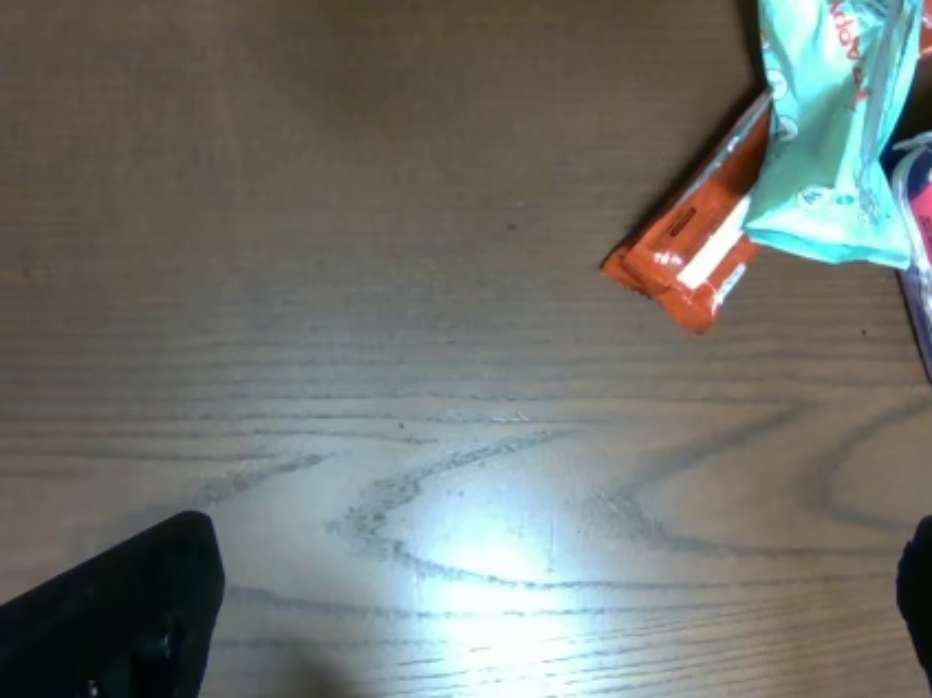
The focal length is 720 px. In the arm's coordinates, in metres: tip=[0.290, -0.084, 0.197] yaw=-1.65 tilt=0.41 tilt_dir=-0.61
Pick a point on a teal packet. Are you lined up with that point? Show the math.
Teal packet: pixel (842, 1)
Spot straight below the gripper: (446, 333)
Offset right in the picture ≈ 0.140 m
Offset up in the picture ≈ 0.128 m
Picture right, in the arm's axes = (cos(yaw), sin(yaw)) = (cos(-1.65), sin(-1.65)) = (-0.079, -0.997)
Picture up, in the arm's axes = (-sin(yaw), cos(yaw)) = (0.997, -0.079)
Move = offset right × picture right + offset up × picture up = 0.140 × (-0.079, -0.997) + 0.128 × (0.997, -0.079) = (0.117, -0.150) m
New position = tip + move = (0.290, -0.084) + (0.117, -0.150) = (0.407, -0.234) m
Length of the move = √(0.117² + (-0.150)²) = 0.190 m
Lined up (within 0.02 m)? 0.190 ≥ 0.02, so no
